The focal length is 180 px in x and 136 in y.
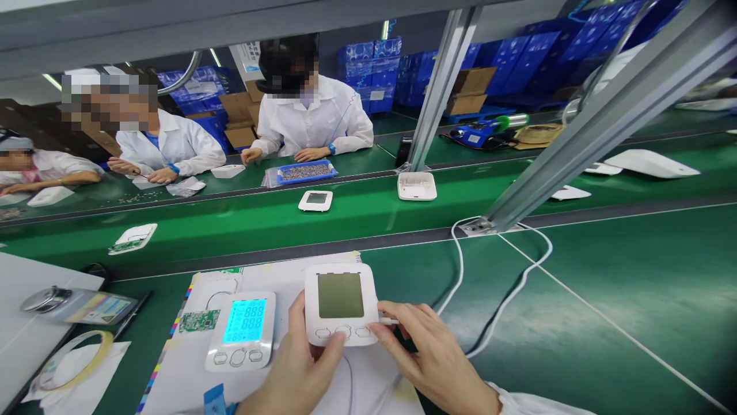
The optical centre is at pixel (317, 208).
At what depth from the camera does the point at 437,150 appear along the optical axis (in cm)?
92.3

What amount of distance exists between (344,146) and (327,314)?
808 mm

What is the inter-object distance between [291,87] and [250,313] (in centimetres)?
79.3

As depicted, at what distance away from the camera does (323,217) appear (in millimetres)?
521

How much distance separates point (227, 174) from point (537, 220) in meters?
1.016

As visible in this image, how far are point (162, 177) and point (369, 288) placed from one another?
0.971 meters

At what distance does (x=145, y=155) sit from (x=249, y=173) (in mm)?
532

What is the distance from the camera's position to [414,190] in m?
0.554

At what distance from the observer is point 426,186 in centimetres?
55.9

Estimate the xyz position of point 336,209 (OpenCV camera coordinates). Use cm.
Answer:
(5.6, 0.5, 53.9)

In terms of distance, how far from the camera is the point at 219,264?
39.9 cm

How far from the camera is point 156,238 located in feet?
1.752

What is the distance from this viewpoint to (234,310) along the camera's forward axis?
1.037 feet

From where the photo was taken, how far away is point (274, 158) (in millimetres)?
1094

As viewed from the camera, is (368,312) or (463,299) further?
(463,299)

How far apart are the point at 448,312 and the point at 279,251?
13.02 inches

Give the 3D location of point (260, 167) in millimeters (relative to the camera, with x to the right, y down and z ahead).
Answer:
(-306, -292, 999)

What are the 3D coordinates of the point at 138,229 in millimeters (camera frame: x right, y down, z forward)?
(-562, 90, 578)

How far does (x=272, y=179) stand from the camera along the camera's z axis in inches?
27.72
